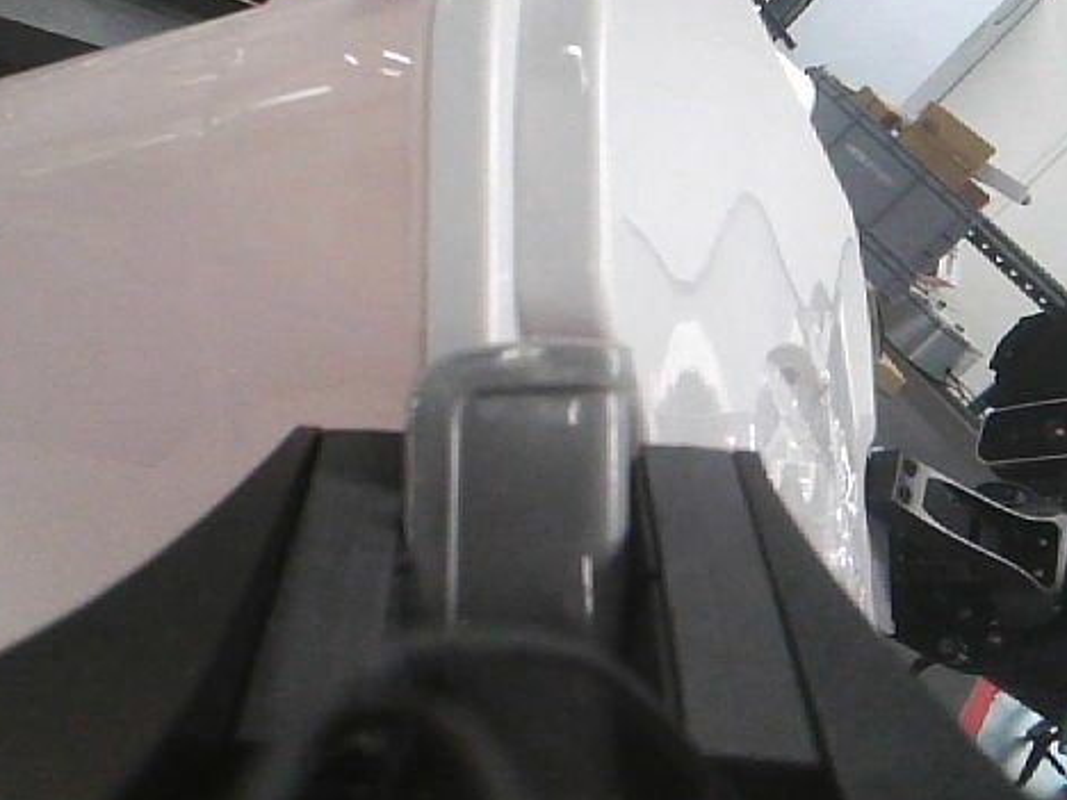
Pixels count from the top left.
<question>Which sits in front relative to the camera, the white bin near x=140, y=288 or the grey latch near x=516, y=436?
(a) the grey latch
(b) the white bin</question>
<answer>(a)</answer>
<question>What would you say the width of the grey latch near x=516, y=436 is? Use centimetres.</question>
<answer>1.9cm</answer>
